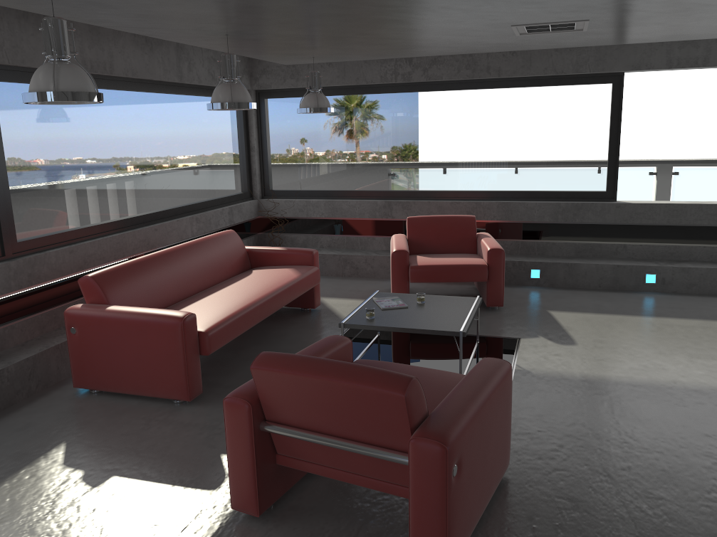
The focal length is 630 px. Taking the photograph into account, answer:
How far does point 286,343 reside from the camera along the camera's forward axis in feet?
19.0

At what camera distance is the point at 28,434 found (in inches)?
164

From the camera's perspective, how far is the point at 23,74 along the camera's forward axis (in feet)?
16.7

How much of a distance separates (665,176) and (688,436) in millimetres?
6498

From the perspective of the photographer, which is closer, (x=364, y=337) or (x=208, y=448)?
(x=208, y=448)

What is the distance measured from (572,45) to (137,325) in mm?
4744

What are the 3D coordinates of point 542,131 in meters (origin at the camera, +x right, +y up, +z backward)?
(2.26, 1.67, -7.73)

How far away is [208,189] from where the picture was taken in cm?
791

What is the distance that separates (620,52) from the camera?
7.12m

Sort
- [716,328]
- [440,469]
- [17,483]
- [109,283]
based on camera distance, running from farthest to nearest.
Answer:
[716,328], [109,283], [17,483], [440,469]

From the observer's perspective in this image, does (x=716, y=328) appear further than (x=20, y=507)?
Yes

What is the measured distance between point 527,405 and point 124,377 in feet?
9.49

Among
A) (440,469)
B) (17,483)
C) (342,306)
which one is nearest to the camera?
(440,469)

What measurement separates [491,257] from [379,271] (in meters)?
1.99

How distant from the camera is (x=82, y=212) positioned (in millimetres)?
5852

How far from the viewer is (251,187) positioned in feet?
29.1

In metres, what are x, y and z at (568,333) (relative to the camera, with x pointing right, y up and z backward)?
(1.95, -0.60, -5.85)

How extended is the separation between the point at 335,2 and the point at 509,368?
2338mm

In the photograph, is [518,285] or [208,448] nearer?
[208,448]

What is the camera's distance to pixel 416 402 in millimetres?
2681

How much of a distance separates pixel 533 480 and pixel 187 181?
5.45 meters

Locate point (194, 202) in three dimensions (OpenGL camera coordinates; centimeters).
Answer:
(-198, 80, -763)

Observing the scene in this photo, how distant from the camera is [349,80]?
8131 mm
